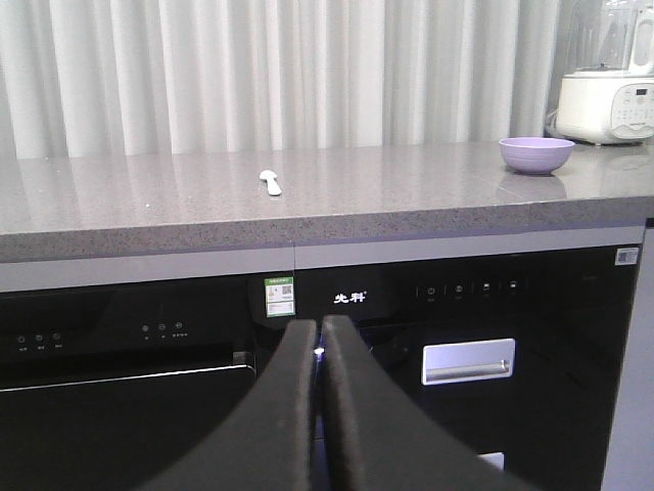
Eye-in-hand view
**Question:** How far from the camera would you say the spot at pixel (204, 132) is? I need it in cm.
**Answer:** 134.6

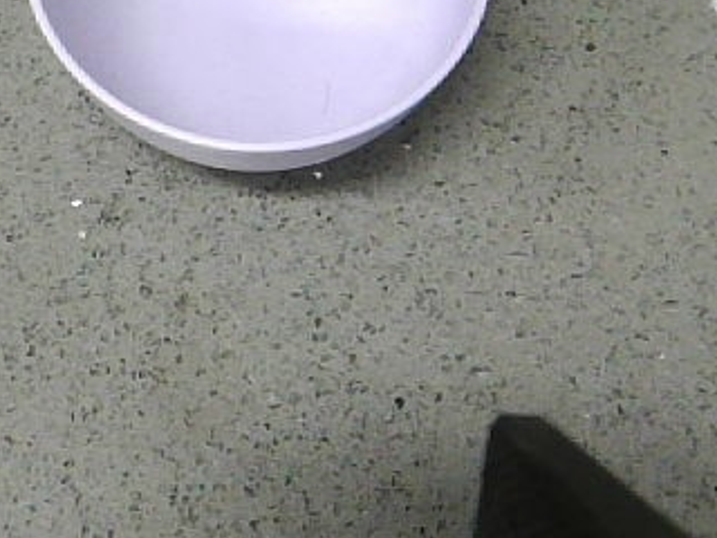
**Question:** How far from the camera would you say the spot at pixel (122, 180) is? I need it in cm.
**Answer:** 34.0

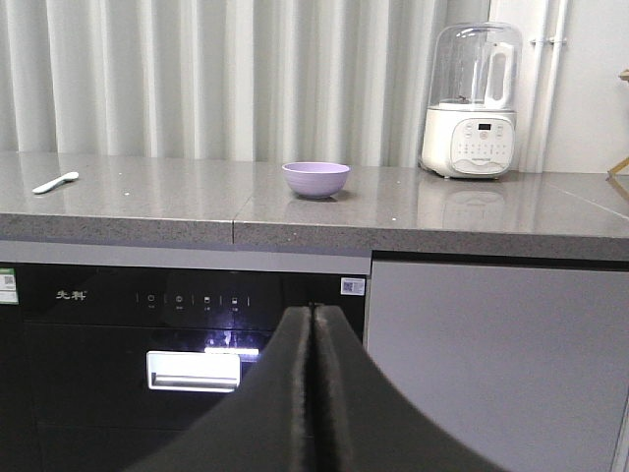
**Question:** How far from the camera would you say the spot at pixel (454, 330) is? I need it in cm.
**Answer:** 81.5

